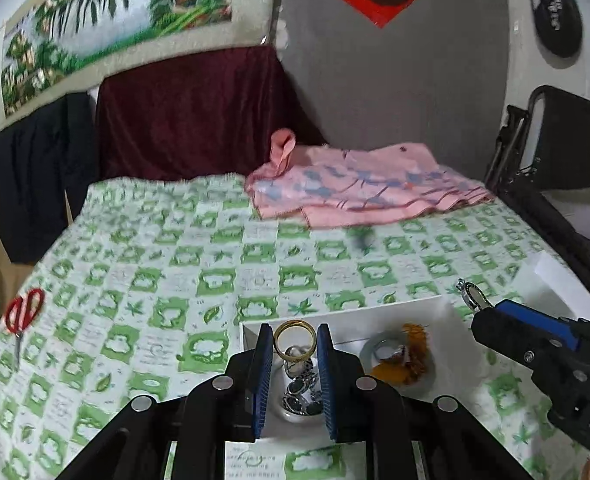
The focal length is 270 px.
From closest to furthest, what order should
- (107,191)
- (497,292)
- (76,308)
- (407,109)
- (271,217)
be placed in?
(76,308), (497,292), (271,217), (107,191), (407,109)

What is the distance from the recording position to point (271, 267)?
0.315m

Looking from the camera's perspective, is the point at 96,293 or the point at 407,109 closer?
the point at 96,293

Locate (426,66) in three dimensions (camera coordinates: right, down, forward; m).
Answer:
(0.383, -0.525, 0.600)

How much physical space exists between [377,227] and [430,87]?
583mm

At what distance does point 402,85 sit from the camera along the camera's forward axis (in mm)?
641

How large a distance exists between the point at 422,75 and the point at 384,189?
0.485 metres

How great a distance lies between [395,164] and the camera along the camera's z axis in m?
0.641

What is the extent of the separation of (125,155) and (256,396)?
62.8 cm

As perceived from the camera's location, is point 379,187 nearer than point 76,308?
No

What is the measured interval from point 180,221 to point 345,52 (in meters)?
0.611

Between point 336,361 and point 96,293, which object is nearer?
point 336,361

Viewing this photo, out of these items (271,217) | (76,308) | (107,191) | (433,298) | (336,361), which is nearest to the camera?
(336,361)

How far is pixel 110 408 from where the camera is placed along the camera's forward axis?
15.4 cm

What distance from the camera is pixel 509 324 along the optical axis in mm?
90

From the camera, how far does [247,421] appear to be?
0.207ft

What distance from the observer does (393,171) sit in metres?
0.577

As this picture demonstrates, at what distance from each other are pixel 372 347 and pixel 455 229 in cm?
29.5

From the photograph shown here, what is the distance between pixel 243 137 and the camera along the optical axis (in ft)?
1.678

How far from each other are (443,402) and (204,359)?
7.91 inches

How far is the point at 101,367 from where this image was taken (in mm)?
185

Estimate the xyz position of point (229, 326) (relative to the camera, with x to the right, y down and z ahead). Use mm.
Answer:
(-62, 81, 239)

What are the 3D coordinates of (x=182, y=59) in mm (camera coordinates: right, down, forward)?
(-226, -375, 422)
